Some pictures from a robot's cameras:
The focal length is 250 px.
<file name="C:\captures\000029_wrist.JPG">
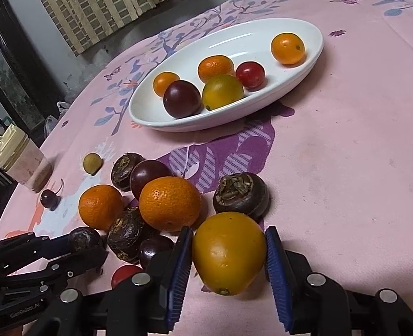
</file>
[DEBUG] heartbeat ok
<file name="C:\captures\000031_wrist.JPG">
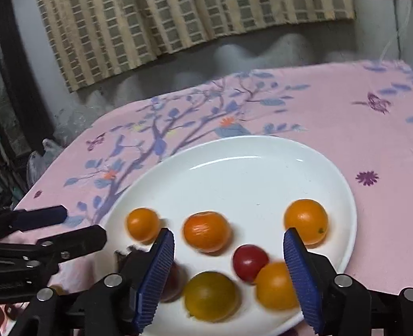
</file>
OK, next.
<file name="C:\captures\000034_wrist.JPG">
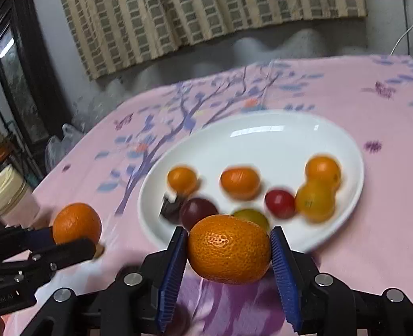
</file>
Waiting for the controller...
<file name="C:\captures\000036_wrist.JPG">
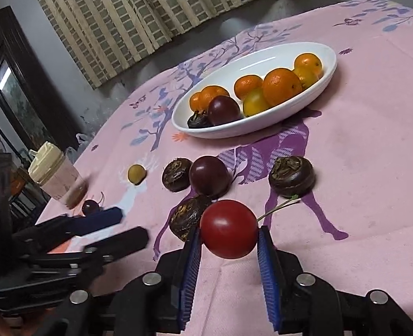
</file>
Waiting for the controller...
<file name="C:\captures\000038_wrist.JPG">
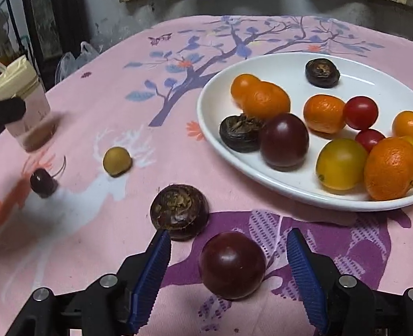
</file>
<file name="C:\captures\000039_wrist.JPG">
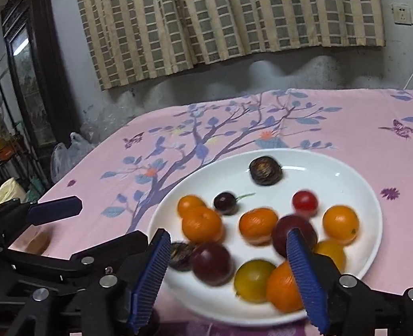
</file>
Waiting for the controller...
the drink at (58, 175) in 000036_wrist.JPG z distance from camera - 39.3 centimeters
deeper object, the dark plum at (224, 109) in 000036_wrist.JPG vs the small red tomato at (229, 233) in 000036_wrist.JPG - the dark plum
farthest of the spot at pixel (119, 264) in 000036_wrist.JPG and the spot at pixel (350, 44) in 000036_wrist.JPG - the spot at pixel (350, 44) in 000036_wrist.JPG
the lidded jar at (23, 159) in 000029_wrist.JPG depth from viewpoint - 34.7 centimeters
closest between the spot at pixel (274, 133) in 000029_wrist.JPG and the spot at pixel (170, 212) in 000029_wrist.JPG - the spot at pixel (170, 212) in 000029_wrist.JPG
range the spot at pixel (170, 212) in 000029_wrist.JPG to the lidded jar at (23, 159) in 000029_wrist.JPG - 36.1 centimeters
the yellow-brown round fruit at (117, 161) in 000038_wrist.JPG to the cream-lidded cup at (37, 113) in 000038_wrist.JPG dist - 17.5 centimeters
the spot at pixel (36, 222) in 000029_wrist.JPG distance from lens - 31.0 centimeters
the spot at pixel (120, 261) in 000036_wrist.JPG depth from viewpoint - 23.8 centimeters
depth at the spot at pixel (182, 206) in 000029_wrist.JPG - 15.9 centimeters
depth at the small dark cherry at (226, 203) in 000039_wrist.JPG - 29.3 centimeters
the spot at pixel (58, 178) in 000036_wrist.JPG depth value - 39.3 centimeters
